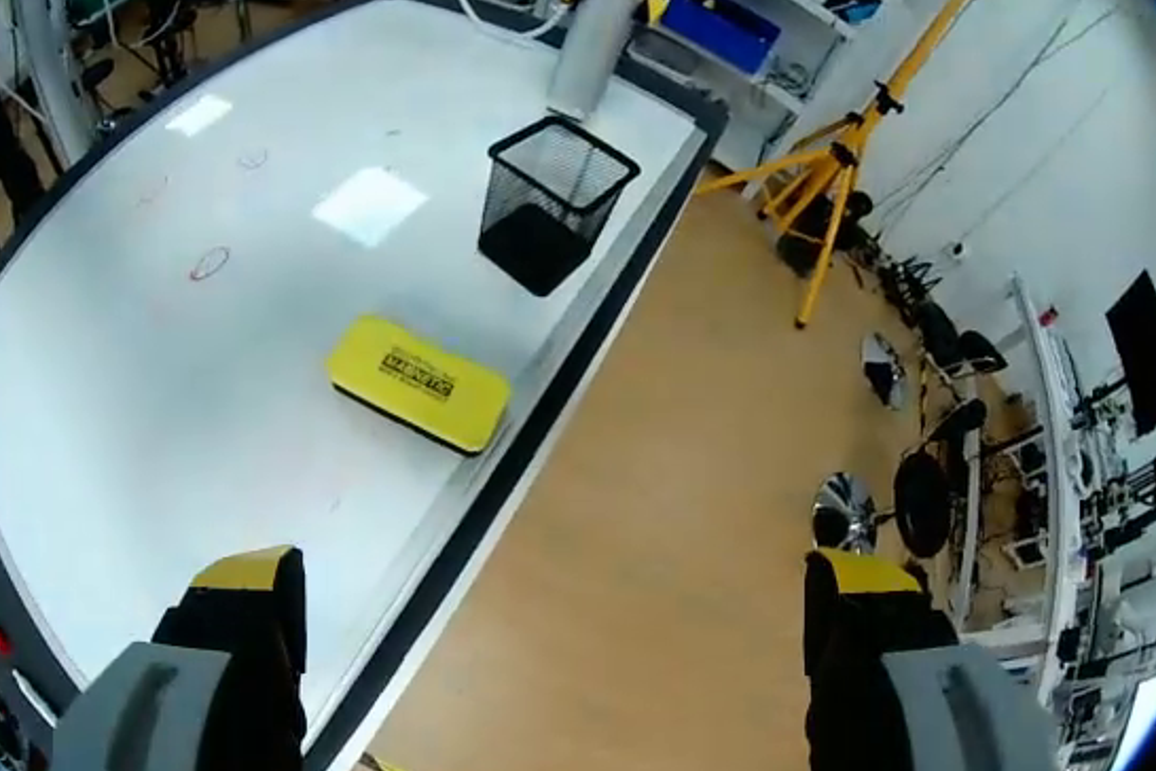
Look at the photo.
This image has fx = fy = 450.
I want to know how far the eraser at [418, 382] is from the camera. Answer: 25 centimetres.
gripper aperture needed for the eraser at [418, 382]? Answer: 5 centimetres.
